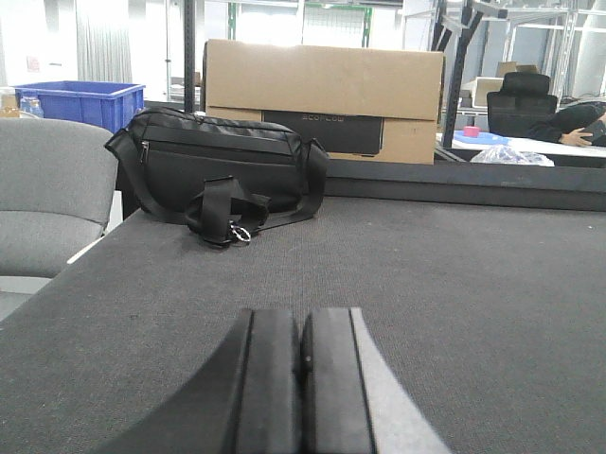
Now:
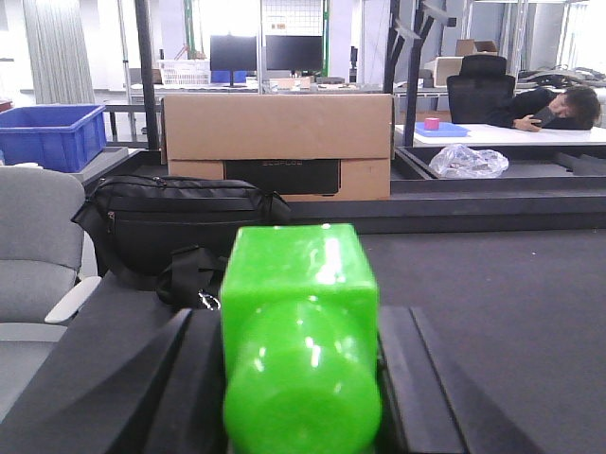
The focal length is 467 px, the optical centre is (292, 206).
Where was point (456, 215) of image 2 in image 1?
[505, 186]
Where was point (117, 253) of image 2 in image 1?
[148, 184]
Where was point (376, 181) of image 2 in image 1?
[420, 144]
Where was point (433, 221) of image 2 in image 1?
[478, 192]
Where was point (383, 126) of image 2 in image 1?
[431, 85]
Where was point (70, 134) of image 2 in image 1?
[110, 102]
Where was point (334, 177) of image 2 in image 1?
[376, 136]
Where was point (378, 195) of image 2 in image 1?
[421, 159]
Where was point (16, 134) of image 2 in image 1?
[57, 96]
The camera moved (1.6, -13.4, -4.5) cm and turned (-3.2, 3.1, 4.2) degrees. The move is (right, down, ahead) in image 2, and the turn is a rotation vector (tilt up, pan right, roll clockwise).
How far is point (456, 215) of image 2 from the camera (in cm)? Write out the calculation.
In image 1: (505, 186)
Lens distortion: small
Without the rotation = (505, 186) rotated by (3.2, -3.1, -4.2) degrees = (473, 146)
Disparity in y = 146 − 215 = -69 px
Pixels from centre = 146 − 206 = -60 px
Depth = (focal length × move down − pixels from centre × move ahead) ÷ disparity = (467 × (-13.4) − (-60) × (-4.5)) ÷ (-69) = (-6257.8 − 270) ÷ (-69) = -6527.8 ÷ (-69) = 94.6 cm
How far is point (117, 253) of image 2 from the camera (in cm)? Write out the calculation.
In image 1: (148, 184)
Lens distortion: small
Without the rotation = (148, 184) rotated by (3.2, -3.1, -4.2) degrees = (117, 169)
Disparity in y = 169 − 253 = -84 px
Pixels from centre = 169 − 206 = -37 px
Depth = (focal length × move down − pixels from centre × move ahead) ÷ disparity = (467 × (-13.4) − (-37) × (-4.5)) ÷ (-84) = (-6257.8 − 166.5) ÷ (-84) = -6424.3 ÷ (-84) = 76.5 cm
